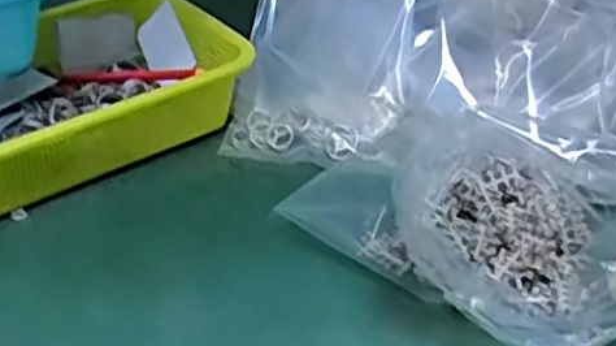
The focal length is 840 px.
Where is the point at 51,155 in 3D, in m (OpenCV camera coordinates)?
(-0.191, -0.013, 0.626)

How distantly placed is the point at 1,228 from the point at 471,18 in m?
0.42

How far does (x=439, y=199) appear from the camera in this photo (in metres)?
0.53

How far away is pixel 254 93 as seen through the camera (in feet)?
2.37

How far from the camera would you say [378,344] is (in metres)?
0.52

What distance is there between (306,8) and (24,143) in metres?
0.30

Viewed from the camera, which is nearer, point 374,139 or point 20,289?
point 20,289

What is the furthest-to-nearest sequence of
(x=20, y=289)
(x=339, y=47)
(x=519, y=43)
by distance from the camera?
(x=339, y=47), (x=519, y=43), (x=20, y=289)

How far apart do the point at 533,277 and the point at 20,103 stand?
42.9 cm

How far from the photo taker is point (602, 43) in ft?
2.22

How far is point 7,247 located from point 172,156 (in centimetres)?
15.1

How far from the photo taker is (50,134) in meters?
0.62

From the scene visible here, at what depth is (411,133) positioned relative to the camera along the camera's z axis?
67.5 centimetres

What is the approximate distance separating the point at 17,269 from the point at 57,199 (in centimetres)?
7.5

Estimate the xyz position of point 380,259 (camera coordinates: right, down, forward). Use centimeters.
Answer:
(4.9, 5.9, 57.0)

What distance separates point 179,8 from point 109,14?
2.72 inches

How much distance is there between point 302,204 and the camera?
0.59 metres

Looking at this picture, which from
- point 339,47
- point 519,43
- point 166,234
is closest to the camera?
point 166,234

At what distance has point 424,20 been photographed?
70.9 cm

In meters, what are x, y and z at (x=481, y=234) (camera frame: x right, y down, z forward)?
(0.109, 0.039, 0.522)

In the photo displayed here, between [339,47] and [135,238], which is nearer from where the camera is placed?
[135,238]

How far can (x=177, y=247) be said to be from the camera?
610 mm
